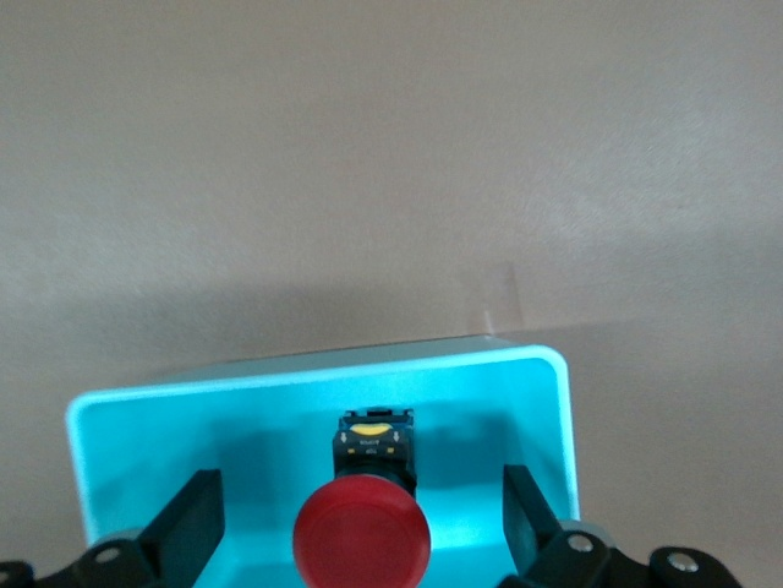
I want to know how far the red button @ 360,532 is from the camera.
12.3 centimeters
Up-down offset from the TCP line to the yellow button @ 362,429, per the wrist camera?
up: 2.3 centimeters
